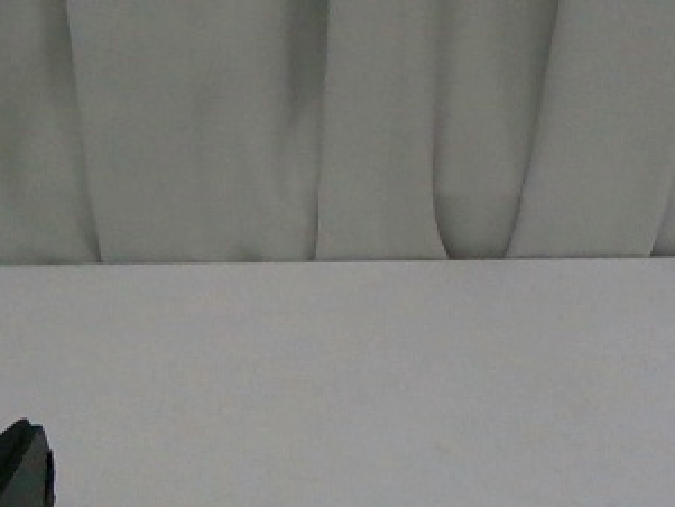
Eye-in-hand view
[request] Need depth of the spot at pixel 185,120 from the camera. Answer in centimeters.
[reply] 53.0cm or so.
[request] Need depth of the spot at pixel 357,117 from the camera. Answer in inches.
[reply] Maybe 20.9in.
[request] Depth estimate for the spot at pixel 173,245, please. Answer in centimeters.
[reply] Roughly 59.9cm.
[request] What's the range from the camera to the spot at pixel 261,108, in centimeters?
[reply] 53.2cm, roughly.
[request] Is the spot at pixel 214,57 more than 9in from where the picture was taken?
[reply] Yes
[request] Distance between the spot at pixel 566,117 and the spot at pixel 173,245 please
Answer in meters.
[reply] Around 0.266m.
